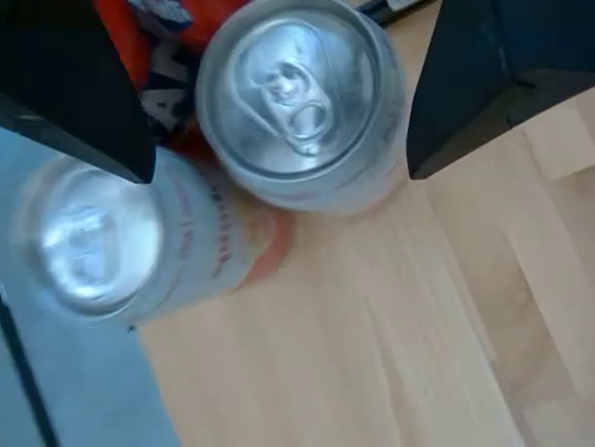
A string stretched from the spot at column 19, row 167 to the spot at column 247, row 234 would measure 170.6 centimeters.
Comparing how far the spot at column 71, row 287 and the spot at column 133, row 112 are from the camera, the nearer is the spot at column 133, row 112.
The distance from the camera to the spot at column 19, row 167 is 153.7 centimeters.
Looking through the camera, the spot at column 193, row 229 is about 13.4 centimeters away.
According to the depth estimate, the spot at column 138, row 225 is 12.6 centimeters from the camera.
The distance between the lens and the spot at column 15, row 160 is 154.0 centimeters.
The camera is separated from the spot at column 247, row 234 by 17.1 centimeters.
